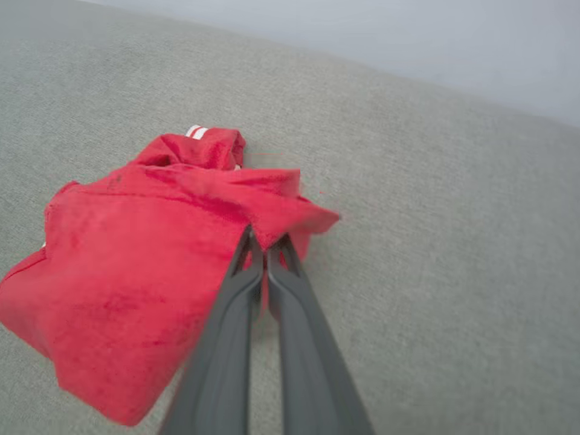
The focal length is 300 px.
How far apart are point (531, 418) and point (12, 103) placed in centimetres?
54.1

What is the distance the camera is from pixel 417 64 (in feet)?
1.59

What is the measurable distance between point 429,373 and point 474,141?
21.7cm

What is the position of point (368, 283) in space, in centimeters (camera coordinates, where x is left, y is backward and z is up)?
(-5.6, -21.7, -4.7)

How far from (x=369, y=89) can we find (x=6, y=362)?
40.8 cm

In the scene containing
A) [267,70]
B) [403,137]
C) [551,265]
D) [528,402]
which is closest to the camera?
[528,402]

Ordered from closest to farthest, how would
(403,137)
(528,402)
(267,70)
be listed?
1. (528,402)
2. (403,137)
3. (267,70)

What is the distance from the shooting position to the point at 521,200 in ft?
0.86

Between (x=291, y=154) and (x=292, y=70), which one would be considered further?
(x=292, y=70)

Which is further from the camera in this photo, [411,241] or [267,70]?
[267,70]

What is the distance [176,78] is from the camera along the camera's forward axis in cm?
31.8

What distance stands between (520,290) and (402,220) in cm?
9.4

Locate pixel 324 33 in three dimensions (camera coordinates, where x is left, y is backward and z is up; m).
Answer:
(-0.057, -0.500, 0.313)

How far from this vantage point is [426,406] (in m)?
0.19

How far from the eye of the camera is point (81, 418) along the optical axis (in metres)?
0.18

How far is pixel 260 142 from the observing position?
0.27 meters

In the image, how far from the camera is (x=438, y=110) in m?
0.32

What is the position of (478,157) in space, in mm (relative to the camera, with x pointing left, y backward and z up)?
(-172, -283, 55)

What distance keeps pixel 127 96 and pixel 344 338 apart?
31.4cm

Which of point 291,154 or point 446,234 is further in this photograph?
point 291,154

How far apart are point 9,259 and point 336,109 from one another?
324 mm

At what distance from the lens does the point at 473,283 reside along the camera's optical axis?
22.3 cm

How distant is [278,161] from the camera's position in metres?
0.26
